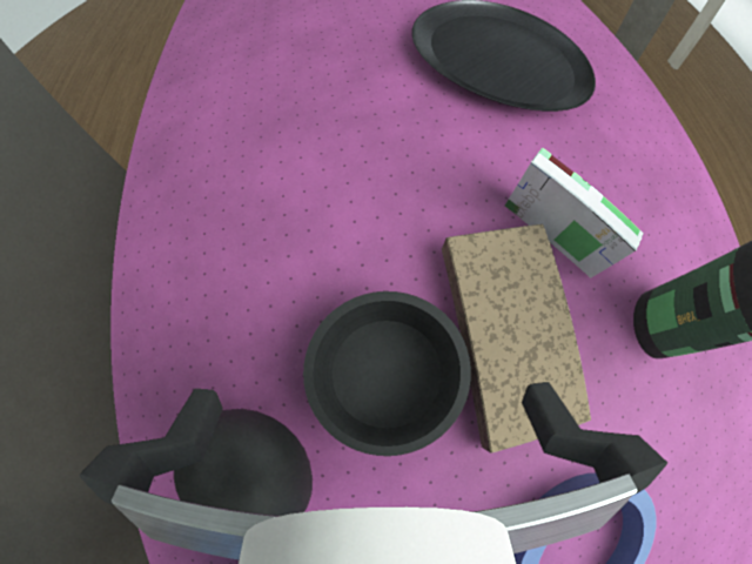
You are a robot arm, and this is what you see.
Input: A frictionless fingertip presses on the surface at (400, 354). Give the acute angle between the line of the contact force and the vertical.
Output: 0 degrees.
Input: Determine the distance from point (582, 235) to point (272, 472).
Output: 19.6 centimeters.
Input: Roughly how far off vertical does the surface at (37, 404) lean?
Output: 0 degrees.
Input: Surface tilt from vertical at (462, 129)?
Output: 90 degrees.
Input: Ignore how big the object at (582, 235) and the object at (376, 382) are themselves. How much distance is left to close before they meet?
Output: 8.9 centimeters.
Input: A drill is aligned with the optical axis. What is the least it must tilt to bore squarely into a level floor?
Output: 16 degrees.
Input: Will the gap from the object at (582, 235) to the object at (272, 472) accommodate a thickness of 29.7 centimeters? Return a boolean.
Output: False
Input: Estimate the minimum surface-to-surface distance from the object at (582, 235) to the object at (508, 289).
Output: 0.5 centimeters.
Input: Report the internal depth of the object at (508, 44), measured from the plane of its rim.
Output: 1.1 centimeters.
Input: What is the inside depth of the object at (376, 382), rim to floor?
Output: 2.8 centimeters.
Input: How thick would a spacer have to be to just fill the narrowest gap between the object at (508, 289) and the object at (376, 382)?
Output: 0.6 centimeters.
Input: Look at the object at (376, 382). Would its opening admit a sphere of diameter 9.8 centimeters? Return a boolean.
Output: False
